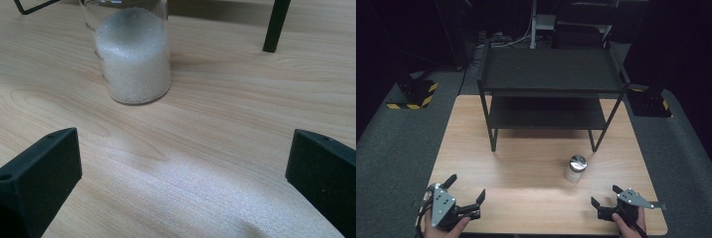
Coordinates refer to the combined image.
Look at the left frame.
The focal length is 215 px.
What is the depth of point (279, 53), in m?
0.279
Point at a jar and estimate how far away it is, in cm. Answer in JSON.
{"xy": [132, 55], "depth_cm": 19.1}
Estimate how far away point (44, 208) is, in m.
0.066
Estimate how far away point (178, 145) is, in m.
0.190
